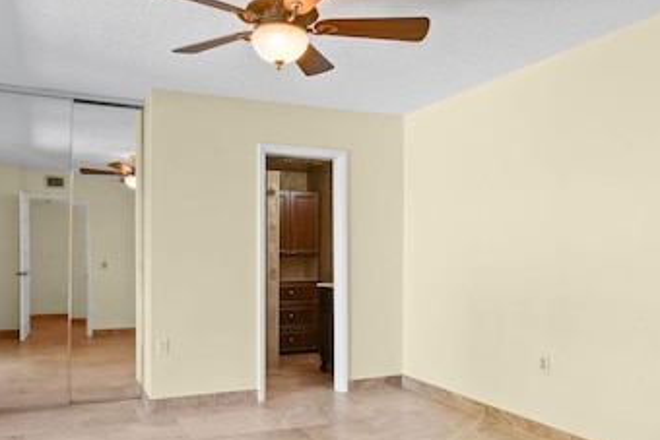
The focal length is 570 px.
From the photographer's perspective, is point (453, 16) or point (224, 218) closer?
point (453, 16)

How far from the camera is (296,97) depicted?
468cm

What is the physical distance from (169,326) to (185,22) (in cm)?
222

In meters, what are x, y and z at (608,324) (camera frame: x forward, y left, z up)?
(3.43, -1.61, -0.63)

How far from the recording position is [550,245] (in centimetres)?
385

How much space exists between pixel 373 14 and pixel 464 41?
73 centimetres

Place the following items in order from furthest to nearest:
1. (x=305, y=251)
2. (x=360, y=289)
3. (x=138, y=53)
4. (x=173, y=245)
1. (x=305, y=251)
2. (x=360, y=289)
3. (x=173, y=245)
4. (x=138, y=53)

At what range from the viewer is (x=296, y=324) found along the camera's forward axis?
676 cm

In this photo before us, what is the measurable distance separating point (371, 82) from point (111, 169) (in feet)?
7.47

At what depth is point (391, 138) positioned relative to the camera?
529 centimetres

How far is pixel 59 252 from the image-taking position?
4579mm

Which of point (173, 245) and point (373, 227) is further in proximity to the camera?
point (373, 227)

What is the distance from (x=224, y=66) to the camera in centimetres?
387

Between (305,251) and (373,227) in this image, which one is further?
(305,251)

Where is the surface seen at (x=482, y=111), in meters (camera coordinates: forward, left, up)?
(4.48, -1.11, 0.79)

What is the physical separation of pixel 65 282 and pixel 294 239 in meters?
3.02

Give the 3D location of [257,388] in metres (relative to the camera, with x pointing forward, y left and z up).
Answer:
(4.49, 0.61, -1.39)

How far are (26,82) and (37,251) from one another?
4.61 ft

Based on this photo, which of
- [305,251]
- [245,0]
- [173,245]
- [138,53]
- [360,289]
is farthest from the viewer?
[305,251]

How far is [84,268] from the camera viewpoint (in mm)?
4672

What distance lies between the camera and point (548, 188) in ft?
12.8

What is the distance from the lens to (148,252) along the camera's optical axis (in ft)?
13.9

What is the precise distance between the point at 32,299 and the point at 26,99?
1640 millimetres
